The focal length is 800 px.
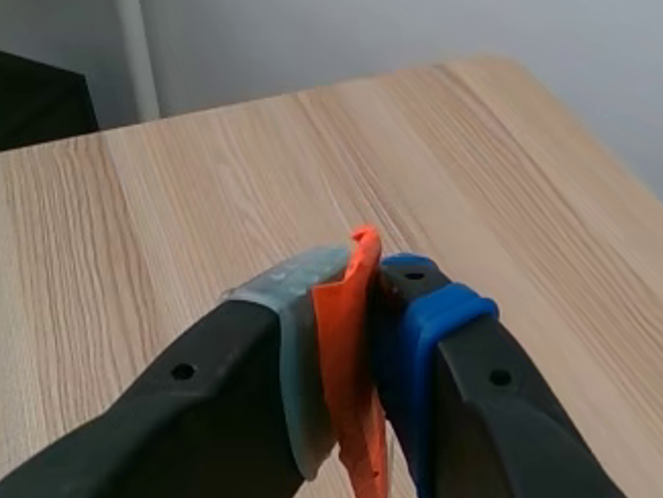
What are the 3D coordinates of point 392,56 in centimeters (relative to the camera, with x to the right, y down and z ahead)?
(8.4, -26.1, 108.5)

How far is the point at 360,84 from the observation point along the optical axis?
754 mm

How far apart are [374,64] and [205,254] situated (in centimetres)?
59.1

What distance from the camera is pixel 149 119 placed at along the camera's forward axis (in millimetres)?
1320

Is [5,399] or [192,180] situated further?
[192,180]

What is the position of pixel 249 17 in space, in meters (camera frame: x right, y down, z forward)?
(-0.112, -0.327, 1.158)

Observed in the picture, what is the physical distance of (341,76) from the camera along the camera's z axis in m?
1.149

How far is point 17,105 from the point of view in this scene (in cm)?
117.9

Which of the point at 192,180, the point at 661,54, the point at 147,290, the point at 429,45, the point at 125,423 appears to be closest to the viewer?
the point at 125,423

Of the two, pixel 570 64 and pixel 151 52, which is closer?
pixel 570 64

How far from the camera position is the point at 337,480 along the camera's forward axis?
1.521 feet

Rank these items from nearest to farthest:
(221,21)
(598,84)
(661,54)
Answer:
(661,54) < (598,84) < (221,21)

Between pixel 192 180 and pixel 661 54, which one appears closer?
pixel 192 180

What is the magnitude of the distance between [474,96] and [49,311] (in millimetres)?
409

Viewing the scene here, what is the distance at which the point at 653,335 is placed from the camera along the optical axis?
0.530m

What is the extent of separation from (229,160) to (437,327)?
0.588 metres

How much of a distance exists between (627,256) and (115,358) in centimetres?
37.1

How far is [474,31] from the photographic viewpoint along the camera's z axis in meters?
1.005

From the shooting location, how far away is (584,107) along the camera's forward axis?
3.278 ft

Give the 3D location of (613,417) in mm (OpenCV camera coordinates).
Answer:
(177, 107, 485)

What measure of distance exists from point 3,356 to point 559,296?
373 mm

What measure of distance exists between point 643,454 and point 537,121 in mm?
343

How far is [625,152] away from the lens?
39.74 inches
